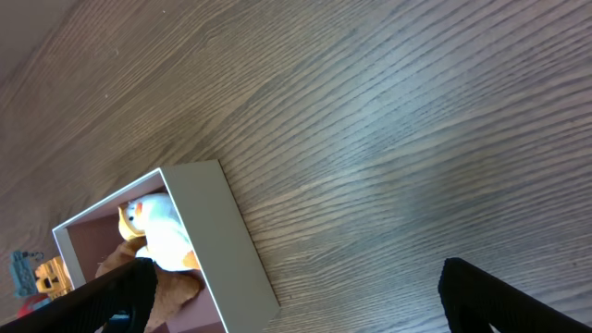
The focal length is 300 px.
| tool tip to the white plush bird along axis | 20.9 cm |
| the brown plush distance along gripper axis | 19.4 cm |
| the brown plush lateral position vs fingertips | Left by 14.1 cm |
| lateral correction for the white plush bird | Left |
